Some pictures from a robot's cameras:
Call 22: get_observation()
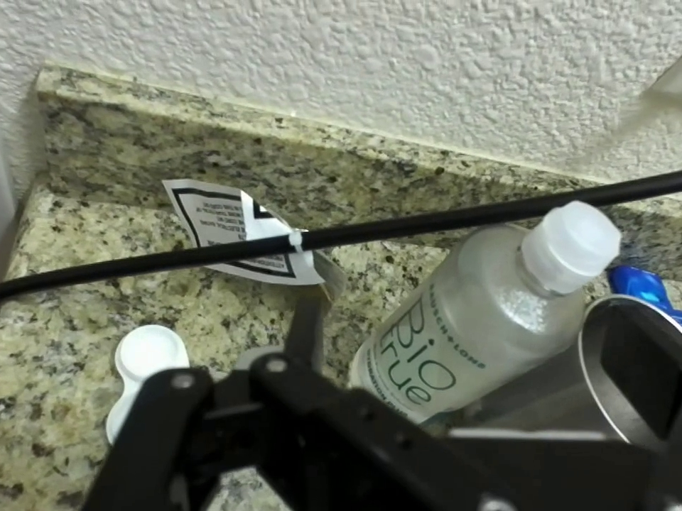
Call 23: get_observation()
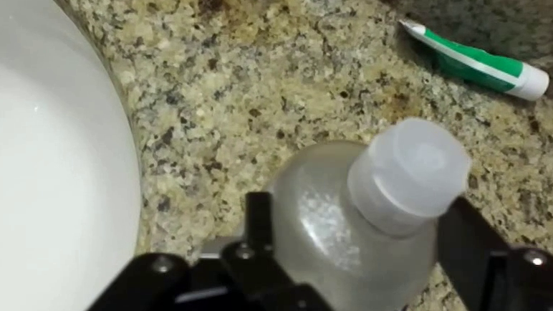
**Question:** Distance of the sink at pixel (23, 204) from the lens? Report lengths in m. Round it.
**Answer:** 0.39 m

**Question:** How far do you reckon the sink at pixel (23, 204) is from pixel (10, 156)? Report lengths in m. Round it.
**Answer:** 0.04 m

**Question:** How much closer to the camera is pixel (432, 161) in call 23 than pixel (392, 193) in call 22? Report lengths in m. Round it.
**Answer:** 0.18 m

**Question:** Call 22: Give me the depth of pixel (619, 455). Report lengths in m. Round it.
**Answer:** 0.09 m

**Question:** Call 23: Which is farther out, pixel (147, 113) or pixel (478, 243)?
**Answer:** Pixel (147, 113)

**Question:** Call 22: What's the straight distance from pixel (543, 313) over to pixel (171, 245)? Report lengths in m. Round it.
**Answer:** 0.21 m

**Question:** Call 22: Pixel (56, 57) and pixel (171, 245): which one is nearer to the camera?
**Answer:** Pixel (56, 57)

